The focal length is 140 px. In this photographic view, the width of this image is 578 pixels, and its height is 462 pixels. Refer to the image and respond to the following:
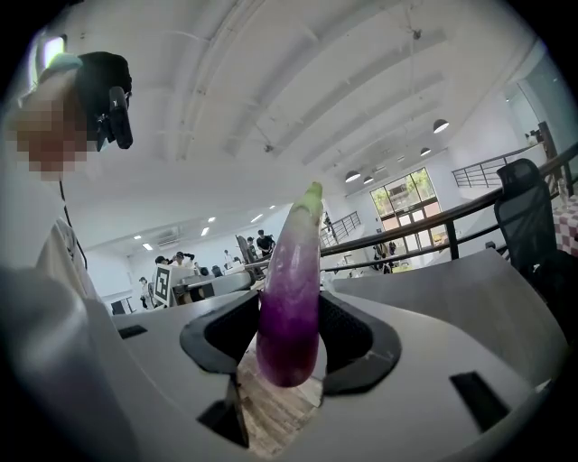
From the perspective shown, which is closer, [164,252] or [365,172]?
[164,252]

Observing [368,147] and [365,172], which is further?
[365,172]

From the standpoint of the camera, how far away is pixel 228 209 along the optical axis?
2.677m

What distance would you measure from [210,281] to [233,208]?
2.841 metres

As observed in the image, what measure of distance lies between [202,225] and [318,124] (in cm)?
557.6

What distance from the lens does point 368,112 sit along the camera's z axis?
10.358 ft

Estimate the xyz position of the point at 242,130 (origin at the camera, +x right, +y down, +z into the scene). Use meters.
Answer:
(-1.070, -2.071, 2.563)

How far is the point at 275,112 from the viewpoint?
2532mm

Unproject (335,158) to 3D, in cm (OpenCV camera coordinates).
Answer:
(182.5, -271.3, 514.5)

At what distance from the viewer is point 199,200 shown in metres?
2.262

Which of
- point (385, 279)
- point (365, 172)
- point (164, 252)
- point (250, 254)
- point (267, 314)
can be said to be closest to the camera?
point (267, 314)

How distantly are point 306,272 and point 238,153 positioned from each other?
12.622 feet

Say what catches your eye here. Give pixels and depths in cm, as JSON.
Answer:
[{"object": "eggplant", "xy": [292, 290], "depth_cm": 8.4}]

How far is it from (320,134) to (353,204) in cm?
481.7

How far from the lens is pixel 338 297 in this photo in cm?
7.9

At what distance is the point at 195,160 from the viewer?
239.7cm

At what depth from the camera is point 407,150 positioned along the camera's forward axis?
4.774 meters

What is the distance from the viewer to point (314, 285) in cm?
9.0
